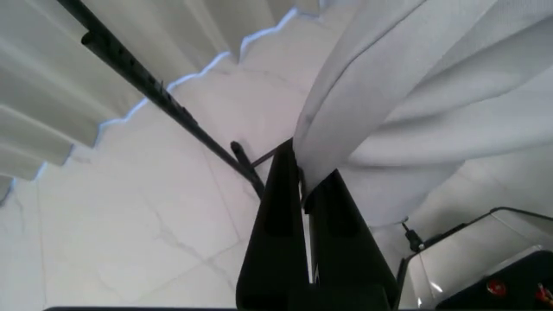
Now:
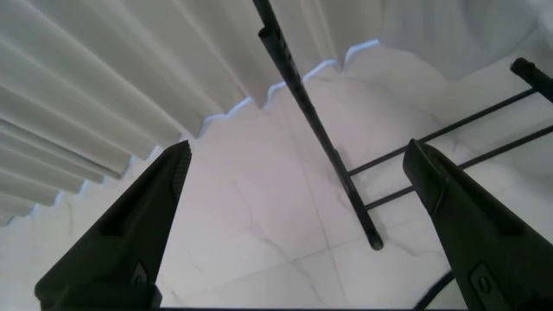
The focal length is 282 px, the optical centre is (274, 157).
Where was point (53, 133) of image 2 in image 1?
out of view
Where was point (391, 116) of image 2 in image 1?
[287, 104]
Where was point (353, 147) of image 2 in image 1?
[254, 138]
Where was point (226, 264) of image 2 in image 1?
[140, 278]
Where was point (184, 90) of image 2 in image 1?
[65, 96]
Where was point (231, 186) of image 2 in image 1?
[136, 194]
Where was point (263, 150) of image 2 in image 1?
[167, 152]
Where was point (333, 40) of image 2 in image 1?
[223, 32]
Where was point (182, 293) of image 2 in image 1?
out of view
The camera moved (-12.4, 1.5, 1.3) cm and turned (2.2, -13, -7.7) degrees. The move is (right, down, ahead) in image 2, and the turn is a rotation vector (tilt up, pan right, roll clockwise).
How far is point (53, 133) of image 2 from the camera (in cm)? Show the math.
In image 1: out of view, so can't triangulate
Estimated depth: about 127.9 cm
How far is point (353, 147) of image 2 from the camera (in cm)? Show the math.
In image 1: (254, 138)
Lens distortion: small
With the camera's turn undone = (254, 138) rotated by (-2.2, 13, 7.7) degrees = (320, 151)
Shift in x = 320 - 353 = -33 px
Pixels from centre = 320 - 274 = 46 px
Depth = (focal length * move right - pixels from centre * move ahead) / shift = (282 * (-12.4) - 46 * 1.3) / (-33) = (-3496.8 - 59.8) / (-33) = -3556.6 / (-33) = 107.8 cm
